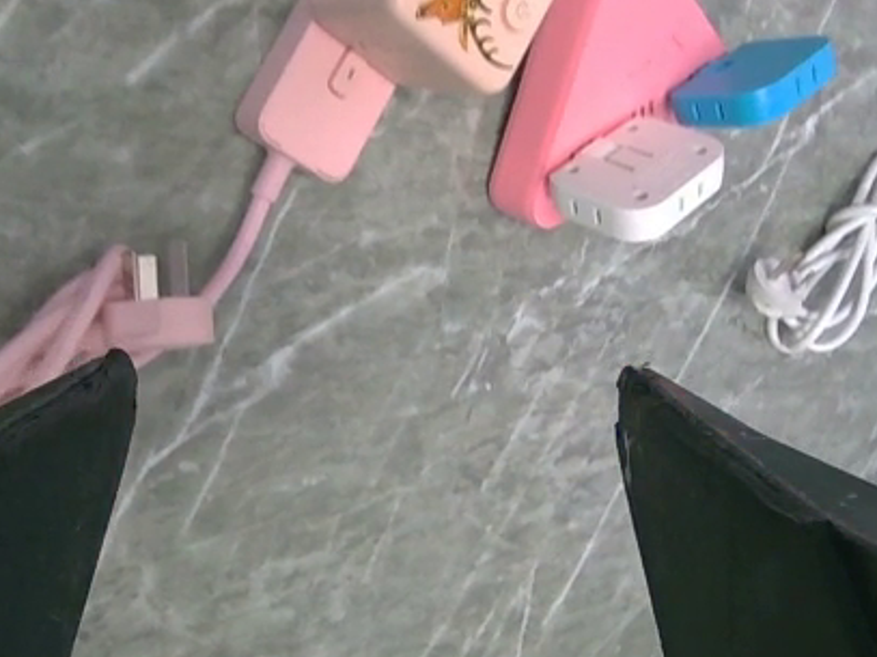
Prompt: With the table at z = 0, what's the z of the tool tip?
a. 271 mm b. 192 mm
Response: b. 192 mm

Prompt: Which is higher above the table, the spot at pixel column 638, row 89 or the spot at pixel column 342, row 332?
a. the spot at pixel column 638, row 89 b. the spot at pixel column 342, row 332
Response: a. the spot at pixel column 638, row 89

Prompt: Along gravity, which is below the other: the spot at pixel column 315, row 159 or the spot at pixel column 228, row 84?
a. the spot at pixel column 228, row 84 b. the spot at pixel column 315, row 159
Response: a. the spot at pixel column 228, row 84

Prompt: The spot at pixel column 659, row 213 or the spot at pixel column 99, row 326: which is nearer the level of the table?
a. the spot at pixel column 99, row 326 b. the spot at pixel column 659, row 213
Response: a. the spot at pixel column 99, row 326

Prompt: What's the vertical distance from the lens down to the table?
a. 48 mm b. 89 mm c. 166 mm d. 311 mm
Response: d. 311 mm

